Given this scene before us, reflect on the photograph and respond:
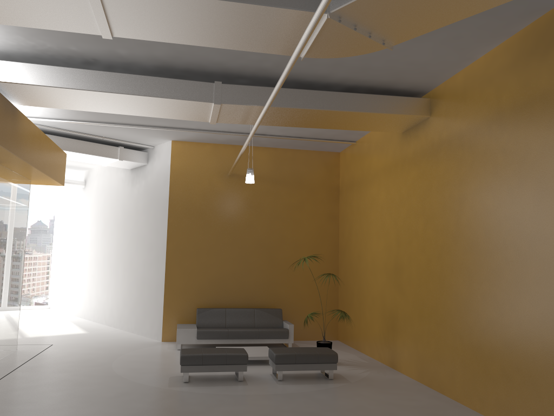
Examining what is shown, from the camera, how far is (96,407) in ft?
19.0

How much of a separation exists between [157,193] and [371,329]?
5.73 meters

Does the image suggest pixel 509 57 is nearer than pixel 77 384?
Yes

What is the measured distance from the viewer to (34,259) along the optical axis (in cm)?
1634

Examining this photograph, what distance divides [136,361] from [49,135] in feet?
17.2

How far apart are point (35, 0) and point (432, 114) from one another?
5532mm

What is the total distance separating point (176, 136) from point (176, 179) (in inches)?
39.1

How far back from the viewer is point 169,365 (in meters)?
8.19

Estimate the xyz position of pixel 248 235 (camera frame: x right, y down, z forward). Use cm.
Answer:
(-67, 65, 1111)

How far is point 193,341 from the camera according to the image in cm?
963

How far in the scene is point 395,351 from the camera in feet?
27.2

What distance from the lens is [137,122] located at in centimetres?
959

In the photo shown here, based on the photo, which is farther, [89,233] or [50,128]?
[89,233]

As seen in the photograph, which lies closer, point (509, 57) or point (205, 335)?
point (509, 57)

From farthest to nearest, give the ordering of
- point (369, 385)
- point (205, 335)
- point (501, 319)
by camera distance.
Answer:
point (205, 335), point (369, 385), point (501, 319)

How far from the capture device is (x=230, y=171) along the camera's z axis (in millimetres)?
10739

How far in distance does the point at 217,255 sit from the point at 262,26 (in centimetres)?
692

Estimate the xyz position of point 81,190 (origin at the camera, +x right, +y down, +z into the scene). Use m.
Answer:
(-6.21, -0.54, 15.23)

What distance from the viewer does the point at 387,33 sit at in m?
4.83

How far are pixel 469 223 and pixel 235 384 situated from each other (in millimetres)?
4000

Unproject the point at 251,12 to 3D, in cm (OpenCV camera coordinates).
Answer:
(-24, -183, 448)

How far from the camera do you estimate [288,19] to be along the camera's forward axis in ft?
15.1

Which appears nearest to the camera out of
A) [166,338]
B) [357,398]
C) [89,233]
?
[357,398]
